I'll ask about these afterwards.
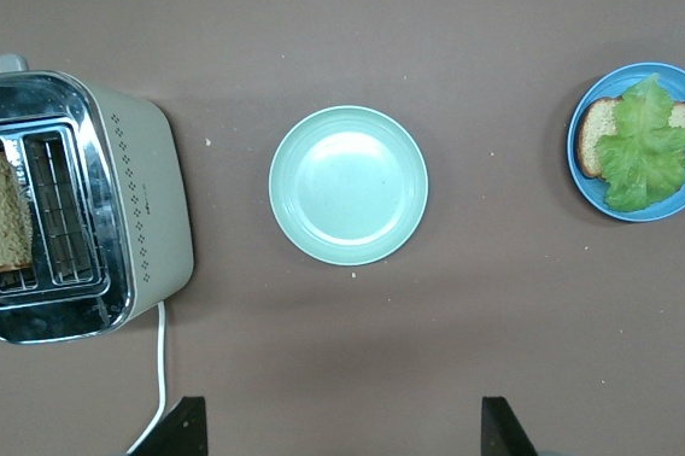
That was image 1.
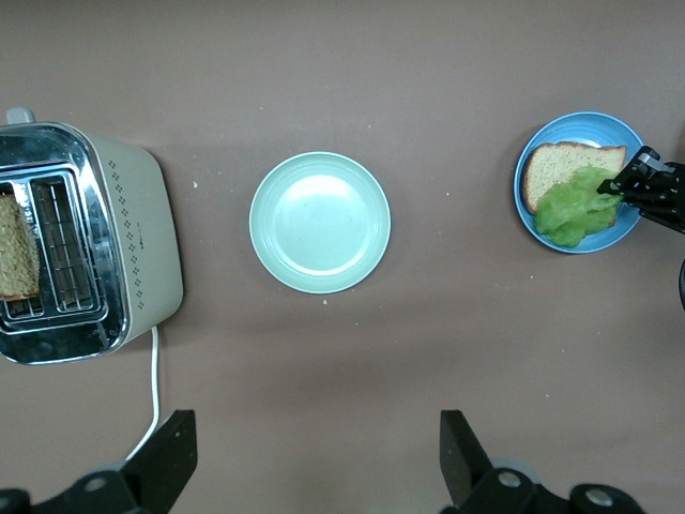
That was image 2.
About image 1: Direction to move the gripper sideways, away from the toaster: right.
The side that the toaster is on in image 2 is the left.
